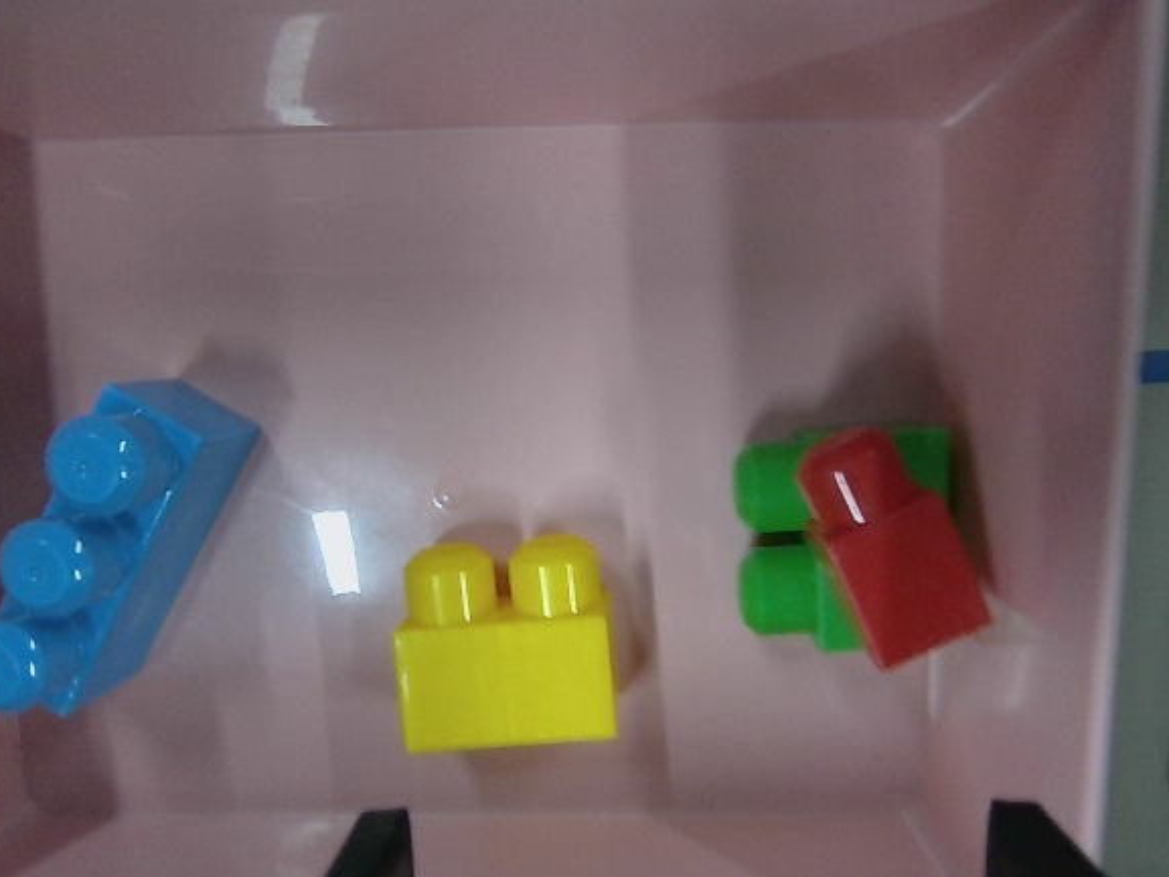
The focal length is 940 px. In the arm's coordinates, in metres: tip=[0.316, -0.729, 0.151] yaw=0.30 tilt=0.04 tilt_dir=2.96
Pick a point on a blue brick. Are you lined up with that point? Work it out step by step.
Blue brick: pixel (144, 470)
Where the gripper would land: (678, 634)
Gap right in the image ≈ -0.138 m
Gap up in the image ≈ 0.058 m
Image right, in the arm's axes = (cos(yaw), sin(yaw)) = (cos(0.30), sin(0.30)) = (0.955, 0.296)
Image up, in the arm's axes = (-sin(yaw), cos(yaw)) = (-0.296, 0.955)
Move = gap right · image right + gap up · image up = -0.138 · (0.955, 0.296) + 0.058 · (-0.296, 0.955) = (-0.149, 0.015) m
Target = tip + move = (0.316, -0.729) + (-0.149, 0.015) = (0.167, -0.714) m
Length of the move = √((-0.149)² + 0.015²) = 0.150 m
Lined up (within 0.02 m)? 0.150 ≥ 0.02, so no
